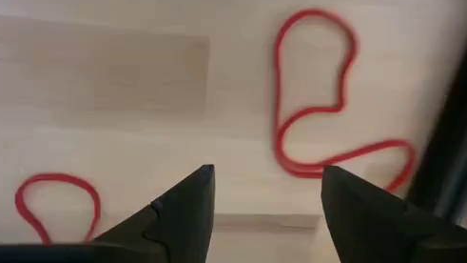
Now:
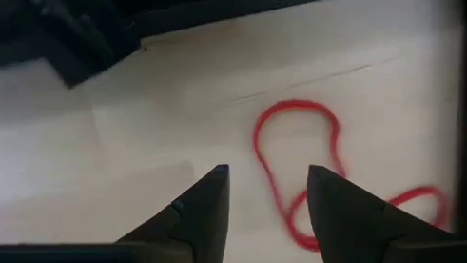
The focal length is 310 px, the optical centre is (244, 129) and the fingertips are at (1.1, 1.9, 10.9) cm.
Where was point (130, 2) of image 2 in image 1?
out of view
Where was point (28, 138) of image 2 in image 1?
out of view
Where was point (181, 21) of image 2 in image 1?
out of view
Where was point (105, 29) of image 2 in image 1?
out of view
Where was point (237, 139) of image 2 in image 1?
[262, 32]
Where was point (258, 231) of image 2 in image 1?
[246, 139]
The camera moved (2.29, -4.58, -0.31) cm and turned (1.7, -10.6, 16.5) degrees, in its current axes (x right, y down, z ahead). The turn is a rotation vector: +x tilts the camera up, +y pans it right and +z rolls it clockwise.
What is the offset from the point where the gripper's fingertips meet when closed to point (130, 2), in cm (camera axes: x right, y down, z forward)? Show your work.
Match in image 1: out of view, so can't triangulate
Depth ~ 9.2 cm
Right of the camera = (x - centre x) * depth / focal length = (130 - 244) * 9.2 / 310 = -3.4 cm
Down from the camera = (y - centre y) * depth / focal length = (2 - 129) * 9.2 / 310 = -3.8 cm
From the fingertips = (right, down, depth) - fingertips = (-3.4, -3.8, 9.2) - (1.1, 1.9, 10.9) = (-4.5, -5.7, -1.7) cm
Between the fingers? no
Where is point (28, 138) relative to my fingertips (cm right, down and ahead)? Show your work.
Match in image 1: out of view, so can't triangulate
Depth ~ 12.6 cm
Right of the camera = (x - centre x) * depth / focal length = (28 - 244) * 12.6 / 310 = -8.8 cm
Down from the camera = (y - centre y) * depth / focal length = (138 - 129) * 12.6 / 310 = 0.4 cm
From the fingertips = (right, down, depth) - fingertips = (-8.8, 0.4, 12.6) - (1.1, 1.9, 10.9) = (-9.9, -1.5, 1.7) cm
Between the fingers? no
